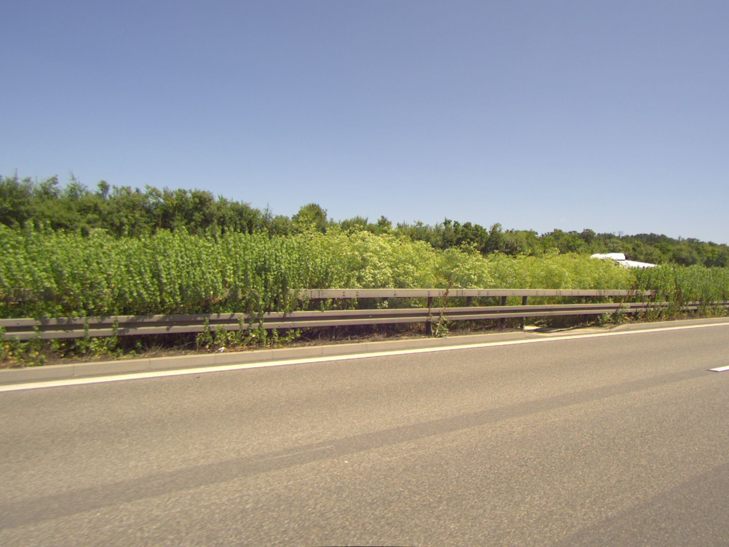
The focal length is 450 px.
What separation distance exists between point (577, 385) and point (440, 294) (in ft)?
15.4

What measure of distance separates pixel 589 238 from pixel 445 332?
59199 millimetres

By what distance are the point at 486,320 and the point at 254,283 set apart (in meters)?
7.81

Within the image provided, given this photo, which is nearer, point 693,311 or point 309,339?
point 309,339

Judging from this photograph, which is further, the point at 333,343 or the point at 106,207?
the point at 106,207

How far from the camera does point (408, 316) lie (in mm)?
10291

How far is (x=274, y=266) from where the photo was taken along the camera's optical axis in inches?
338

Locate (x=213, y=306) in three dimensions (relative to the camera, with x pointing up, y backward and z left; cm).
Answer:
(-57, -813, 274)

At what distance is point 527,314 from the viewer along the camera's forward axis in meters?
13.5

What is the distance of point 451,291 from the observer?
11226mm

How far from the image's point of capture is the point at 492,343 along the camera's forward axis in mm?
9964

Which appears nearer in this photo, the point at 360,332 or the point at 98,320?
the point at 98,320

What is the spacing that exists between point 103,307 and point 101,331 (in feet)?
1.19

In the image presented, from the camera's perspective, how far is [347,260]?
1041 centimetres

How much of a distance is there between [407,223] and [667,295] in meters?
29.6

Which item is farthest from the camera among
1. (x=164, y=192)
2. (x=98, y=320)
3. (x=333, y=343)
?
(x=164, y=192)

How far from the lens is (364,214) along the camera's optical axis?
40.7 m

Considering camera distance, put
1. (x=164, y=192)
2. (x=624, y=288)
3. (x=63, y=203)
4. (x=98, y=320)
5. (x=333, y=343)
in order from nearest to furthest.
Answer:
(x=98, y=320)
(x=333, y=343)
(x=624, y=288)
(x=63, y=203)
(x=164, y=192)

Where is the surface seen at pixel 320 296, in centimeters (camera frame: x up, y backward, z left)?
(-47, -969, 93)

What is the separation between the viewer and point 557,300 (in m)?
14.3

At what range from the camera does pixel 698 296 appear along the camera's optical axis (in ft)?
58.0

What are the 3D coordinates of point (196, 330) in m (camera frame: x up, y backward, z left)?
(-0.99, -8.18, 3.07)

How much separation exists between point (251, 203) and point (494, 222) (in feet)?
88.7
